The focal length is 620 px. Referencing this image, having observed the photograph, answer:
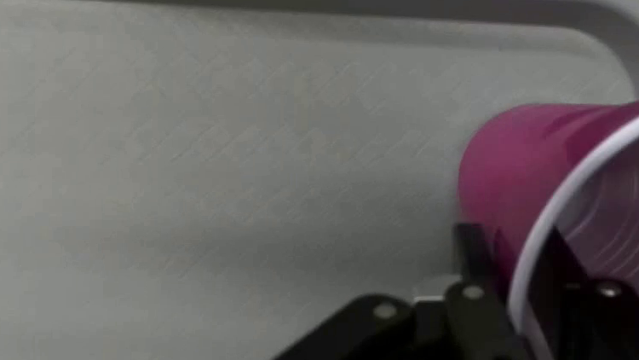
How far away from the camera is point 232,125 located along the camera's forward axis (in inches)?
8.99

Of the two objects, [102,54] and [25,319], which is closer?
[102,54]

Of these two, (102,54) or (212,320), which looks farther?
(212,320)

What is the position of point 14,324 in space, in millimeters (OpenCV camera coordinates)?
(-113, 54, 247)

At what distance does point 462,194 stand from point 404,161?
0.025 metres

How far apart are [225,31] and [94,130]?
57 mm

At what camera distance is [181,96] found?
0.740ft

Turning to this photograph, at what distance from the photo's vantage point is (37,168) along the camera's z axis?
9.10 inches

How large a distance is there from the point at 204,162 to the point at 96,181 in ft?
0.126

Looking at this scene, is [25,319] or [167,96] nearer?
[167,96]

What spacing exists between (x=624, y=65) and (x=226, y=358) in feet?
0.629

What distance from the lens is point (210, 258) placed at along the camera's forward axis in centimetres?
24.1

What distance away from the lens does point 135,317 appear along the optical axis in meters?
0.247

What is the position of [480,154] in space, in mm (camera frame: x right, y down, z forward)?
(55, -9, 208)

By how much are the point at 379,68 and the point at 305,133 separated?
0.036 m

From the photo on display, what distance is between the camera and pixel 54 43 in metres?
0.220

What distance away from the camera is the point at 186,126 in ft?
0.749

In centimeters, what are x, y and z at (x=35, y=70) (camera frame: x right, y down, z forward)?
(-9.4, -3.6, 22.3)

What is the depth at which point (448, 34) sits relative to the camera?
221 millimetres

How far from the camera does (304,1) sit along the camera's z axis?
21.4 cm
